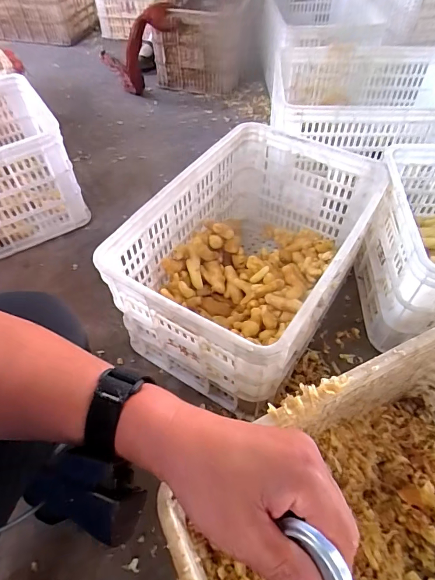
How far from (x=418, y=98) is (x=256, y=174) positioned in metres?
0.662

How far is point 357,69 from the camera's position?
1.145 meters

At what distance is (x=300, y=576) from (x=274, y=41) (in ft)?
5.525

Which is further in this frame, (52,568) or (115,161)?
(115,161)

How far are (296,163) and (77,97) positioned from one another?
3.688 ft

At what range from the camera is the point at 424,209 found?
3.000ft

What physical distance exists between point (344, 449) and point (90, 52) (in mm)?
1980

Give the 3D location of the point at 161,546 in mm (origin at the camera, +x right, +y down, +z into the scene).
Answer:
(-93, 422, 625)

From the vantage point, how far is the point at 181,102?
151.9 centimetres

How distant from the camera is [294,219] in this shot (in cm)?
99.4

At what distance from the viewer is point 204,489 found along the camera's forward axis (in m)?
0.215

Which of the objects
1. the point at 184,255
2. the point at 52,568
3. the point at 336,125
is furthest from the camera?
the point at 336,125

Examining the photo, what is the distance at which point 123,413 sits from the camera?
0.239 meters

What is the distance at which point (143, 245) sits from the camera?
2.422ft

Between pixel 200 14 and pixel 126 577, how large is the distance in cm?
166.9

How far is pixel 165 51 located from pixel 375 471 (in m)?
1.616

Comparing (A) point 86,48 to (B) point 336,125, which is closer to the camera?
(B) point 336,125

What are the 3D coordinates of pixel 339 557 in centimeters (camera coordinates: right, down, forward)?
(6.7, 14.6, 20.7)

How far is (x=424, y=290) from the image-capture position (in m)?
0.645

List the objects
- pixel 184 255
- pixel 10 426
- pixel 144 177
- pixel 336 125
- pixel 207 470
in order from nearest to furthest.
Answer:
pixel 207 470
pixel 10 426
pixel 184 255
pixel 336 125
pixel 144 177

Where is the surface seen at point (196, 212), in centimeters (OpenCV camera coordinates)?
(-4.9, -17.8, 86.8)

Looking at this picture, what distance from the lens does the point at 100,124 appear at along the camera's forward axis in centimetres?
142.7

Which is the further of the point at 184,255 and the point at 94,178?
the point at 94,178
